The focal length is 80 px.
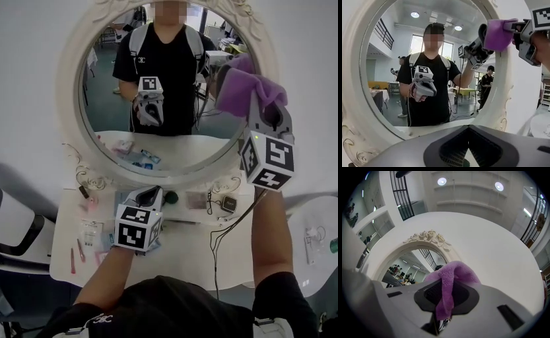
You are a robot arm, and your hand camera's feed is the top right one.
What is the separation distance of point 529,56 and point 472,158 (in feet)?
1.368

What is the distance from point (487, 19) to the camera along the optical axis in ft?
0.844

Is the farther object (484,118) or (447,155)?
(484,118)

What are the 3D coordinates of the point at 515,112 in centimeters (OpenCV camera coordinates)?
(41.2, 17.6, 33.1)

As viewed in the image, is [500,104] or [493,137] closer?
[493,137]

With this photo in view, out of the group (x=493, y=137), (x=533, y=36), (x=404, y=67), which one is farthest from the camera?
(x=404, y=67)

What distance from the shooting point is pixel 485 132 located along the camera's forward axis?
0.070 metres

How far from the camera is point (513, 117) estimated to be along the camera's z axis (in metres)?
0.331

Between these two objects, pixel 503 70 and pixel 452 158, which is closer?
pixel 452 158

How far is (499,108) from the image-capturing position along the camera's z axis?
259 mm

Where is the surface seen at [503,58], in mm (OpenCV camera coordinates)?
(230, -111, 260)

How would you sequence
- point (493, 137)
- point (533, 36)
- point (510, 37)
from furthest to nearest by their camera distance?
point (510, 37), point (533, 36), point (493, 137)

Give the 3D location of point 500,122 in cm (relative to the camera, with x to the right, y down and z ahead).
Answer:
(24.3, 18.5, 27.8)

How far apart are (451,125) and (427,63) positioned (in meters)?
0.550

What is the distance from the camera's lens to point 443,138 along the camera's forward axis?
7.0 cm

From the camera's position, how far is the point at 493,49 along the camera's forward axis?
0.826ft

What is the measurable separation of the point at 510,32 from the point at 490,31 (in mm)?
74

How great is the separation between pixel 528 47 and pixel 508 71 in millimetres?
139

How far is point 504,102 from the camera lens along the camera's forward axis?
26.7 cm

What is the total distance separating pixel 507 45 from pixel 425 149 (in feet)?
1.170

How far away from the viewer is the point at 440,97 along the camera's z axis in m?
0.678

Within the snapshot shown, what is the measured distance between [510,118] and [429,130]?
55.7 centimetres

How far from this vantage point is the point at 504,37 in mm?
208
